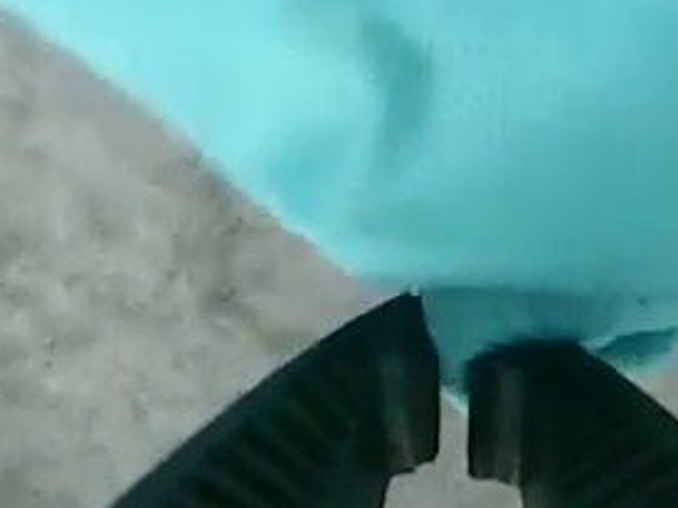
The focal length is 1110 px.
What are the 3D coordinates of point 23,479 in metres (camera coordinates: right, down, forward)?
(-0.058, 0.042, 0.229)

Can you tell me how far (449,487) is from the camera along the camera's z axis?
194 millimetres

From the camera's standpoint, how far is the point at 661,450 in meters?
0.105

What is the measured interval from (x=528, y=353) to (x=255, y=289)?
0.061m

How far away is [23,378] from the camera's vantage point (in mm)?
208

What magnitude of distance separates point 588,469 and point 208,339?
0.305 feet

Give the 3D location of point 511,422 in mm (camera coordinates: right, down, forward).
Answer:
(19, 19, 123)

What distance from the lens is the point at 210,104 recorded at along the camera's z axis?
0.463 ft

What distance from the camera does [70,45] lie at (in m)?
0.150

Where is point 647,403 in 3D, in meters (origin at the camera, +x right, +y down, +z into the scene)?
(0.032, 0.016, 0.113)

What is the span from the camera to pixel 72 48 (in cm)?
14.9

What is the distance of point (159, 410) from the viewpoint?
0.666ft

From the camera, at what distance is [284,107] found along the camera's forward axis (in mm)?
137

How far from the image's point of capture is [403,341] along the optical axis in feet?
0.407

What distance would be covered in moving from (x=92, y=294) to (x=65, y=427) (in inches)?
1.47
